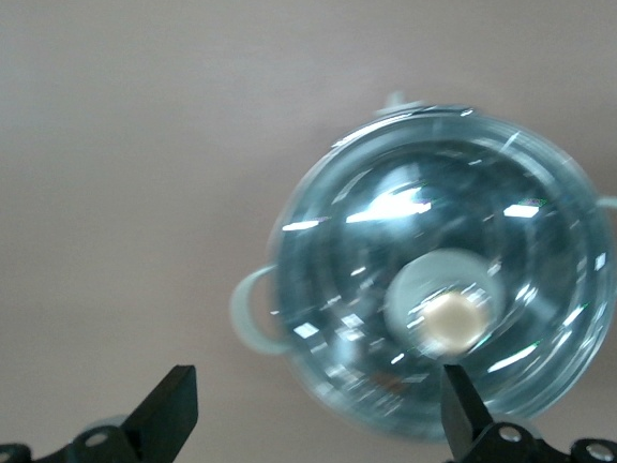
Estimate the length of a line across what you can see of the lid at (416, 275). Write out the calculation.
True size ≈ 23.8 cm
Opposite edges: (280, 309), (608, 228)
Size in the image = √((608 - 280)² + (309 - 228)²) = 338 px
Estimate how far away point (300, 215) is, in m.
0.294
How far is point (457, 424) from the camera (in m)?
0.126
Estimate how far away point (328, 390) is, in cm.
30.9
